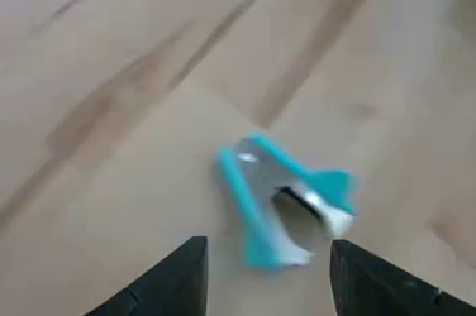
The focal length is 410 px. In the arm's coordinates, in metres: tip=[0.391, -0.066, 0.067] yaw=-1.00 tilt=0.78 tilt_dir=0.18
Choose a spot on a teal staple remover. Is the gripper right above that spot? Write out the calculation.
Teal staple remover: pixel (260, 178)
Where the gripper would land: (190, 288)
Error right in the picture: about 0.026 m
Error up in the picture: about 0.048 m
Picture right, in the arm's axes = (cos(yaw), sin(yaw)) = (cos(-1.00), sin(-1.00)) = (0.540, -0.841)
Picture up, in the arm's axes = (-sin(yaw), cos(yaw)) = (0.841, 0.540)
Move = error right * picture right + error up * picture up = 0.026 * (0.540, -0.841) + 0.048 * (0.841, 0.540) = (0.054, 0.004) m
New position = tip + move = (0.391, -0.066) + (0.054, 0.004) = (0.445, -0.062) m
Length of the move = sqrt(0.054^2 + 0.004^2) = 0.054 m
Lined up (within 0.02 m)? 0.054 >= 0.02, so no
